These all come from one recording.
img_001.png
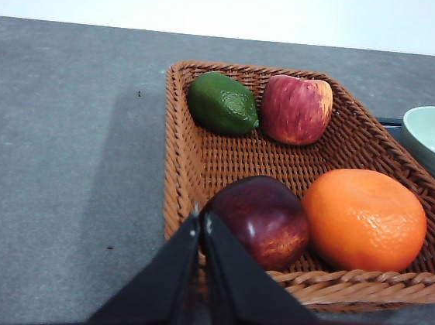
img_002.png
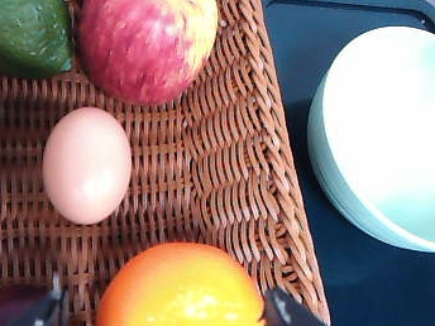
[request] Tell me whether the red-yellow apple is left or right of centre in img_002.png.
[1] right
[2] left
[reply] 2
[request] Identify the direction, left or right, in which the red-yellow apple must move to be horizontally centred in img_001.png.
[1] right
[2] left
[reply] 2
